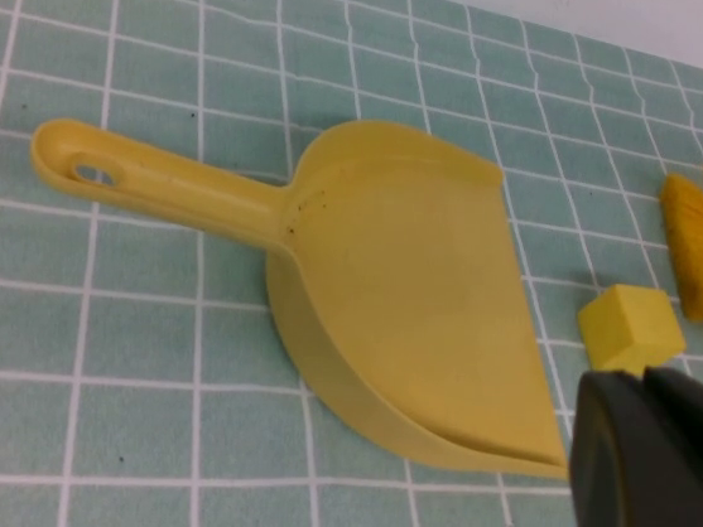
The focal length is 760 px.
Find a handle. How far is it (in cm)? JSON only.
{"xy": [145, 179], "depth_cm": 30.5}
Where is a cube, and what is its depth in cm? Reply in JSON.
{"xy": [630, 328], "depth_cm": 39.8}
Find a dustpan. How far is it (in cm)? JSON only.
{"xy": [395, 288], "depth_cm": 39.6}
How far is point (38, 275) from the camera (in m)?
0.330
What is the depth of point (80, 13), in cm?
42.3
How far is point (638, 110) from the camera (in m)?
0.585
